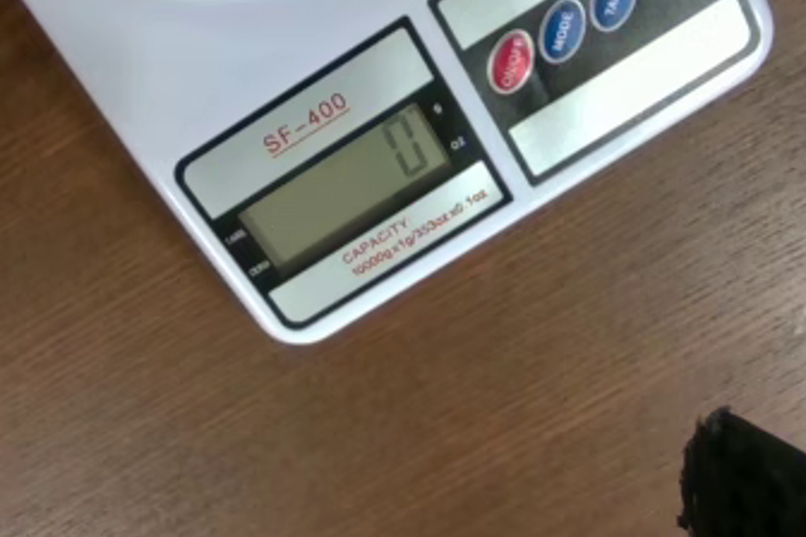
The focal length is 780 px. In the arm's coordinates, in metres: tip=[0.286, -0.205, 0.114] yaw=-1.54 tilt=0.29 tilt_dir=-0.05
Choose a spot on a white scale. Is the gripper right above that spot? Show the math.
White scale: pixel (363, 89)
Where the gripper would land: (320, 237)
Offset right in the picture: about 0.010 m
Offset up in the picture: about 0.038 m
Picture right, in the arm's axes = (cos(yaw), sin(yaw)) = (cos(-1.54), sin(-1.54)) = (0.031, -1.000)
Picture up, in the arm's axes = (-sin(yaw), cos(yaw)) = (1.000, 0.031)
Move = offset right * picture right + offset up * picture up = 0.010 * (0.031, -1.000) + 0.038 * (1.000, 0.031) = (0.038, -0.009) m
Goal = tip + move = (0.286, -0.205) + (0.038, -0.009) = (0.324, -0.214) m
Distance to move = sqrt(0.038^2 + (-0.009)^2) = 0.039 m
Lined up (within 0.02 m)? 0.039 >= 0.02, so no
